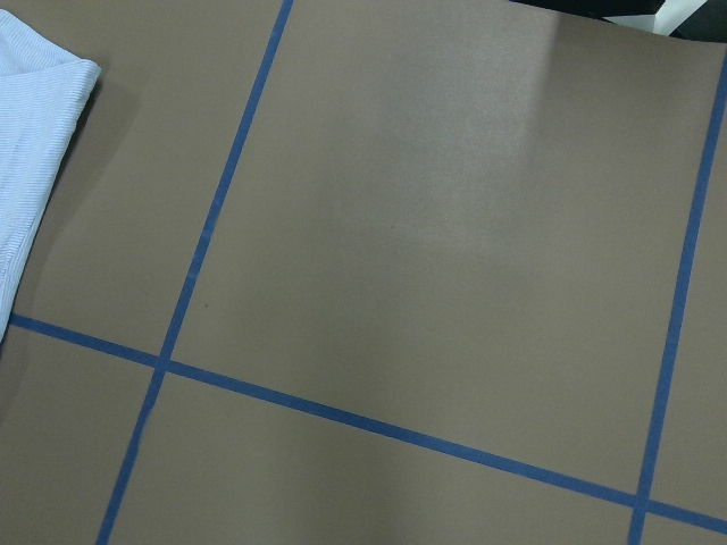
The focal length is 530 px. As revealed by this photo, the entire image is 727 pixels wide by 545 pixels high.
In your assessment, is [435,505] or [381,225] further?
[381,225]

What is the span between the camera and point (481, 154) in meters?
0.461

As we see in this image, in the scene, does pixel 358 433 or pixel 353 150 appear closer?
pixel 358 433

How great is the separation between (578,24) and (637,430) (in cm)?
35.8

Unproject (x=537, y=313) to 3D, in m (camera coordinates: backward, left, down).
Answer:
(-0.435, -0.143, 0.036)

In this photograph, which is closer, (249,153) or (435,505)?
(435,505)

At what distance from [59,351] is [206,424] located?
0.469ft

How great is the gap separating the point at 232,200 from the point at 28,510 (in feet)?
0.999

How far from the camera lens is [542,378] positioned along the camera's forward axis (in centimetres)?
42.6

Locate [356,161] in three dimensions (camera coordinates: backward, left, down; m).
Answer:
(-0.466, 0.008, -0.097)

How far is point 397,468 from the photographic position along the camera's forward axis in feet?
1.375

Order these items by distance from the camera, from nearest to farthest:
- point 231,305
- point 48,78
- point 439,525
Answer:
point 439,525, point 231,305, point 48,78

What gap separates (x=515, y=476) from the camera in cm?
41.4

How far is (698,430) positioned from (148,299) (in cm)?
46.3

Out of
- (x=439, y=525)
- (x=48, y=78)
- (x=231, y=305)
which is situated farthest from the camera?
(x=48, y=78)

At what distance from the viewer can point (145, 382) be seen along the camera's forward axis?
1.443 feet

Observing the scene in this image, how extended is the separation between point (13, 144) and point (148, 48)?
0.152m

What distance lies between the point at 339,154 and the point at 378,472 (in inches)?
10.67

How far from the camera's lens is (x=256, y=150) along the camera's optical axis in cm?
47.2

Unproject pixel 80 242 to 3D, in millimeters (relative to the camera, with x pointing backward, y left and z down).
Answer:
(-464, 252, -25)

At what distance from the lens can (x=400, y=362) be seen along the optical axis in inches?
17.06

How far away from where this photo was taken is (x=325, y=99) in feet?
1.567

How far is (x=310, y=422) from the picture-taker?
428 mm
